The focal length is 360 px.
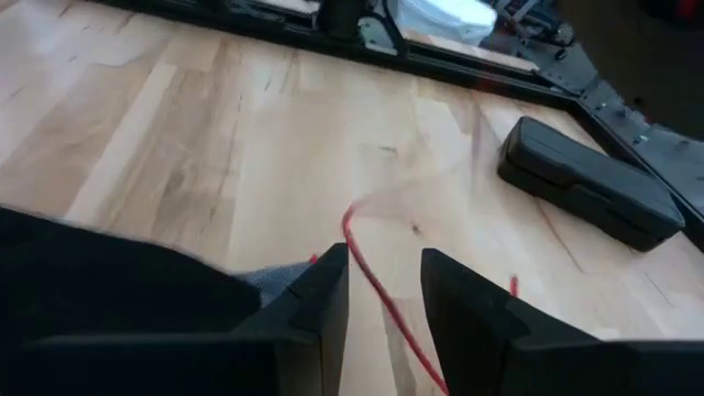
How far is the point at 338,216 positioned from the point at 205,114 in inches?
5.57

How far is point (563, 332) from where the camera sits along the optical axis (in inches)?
2.38

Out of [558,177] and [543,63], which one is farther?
[543,63]

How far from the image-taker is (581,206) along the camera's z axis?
1.067 ft

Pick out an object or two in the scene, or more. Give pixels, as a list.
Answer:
- red cord (378, 288)

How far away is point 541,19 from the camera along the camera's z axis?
304.9 centimetres

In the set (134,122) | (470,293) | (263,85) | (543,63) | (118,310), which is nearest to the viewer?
(470,293)

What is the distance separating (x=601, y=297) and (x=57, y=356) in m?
0.323

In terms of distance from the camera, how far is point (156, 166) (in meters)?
0.236

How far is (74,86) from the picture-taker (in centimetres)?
26.8

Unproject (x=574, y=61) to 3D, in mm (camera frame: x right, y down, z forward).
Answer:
(2078, -1305, 3314)

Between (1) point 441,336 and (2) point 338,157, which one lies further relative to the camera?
(2) point 338,157

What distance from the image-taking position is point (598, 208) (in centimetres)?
31.9

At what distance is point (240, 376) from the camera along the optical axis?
0.036 metres

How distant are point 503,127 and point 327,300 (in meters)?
0.418

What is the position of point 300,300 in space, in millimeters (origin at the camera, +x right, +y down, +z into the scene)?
(-10, 20, 69)

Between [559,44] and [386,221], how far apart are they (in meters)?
3.954

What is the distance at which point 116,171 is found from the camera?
224mm
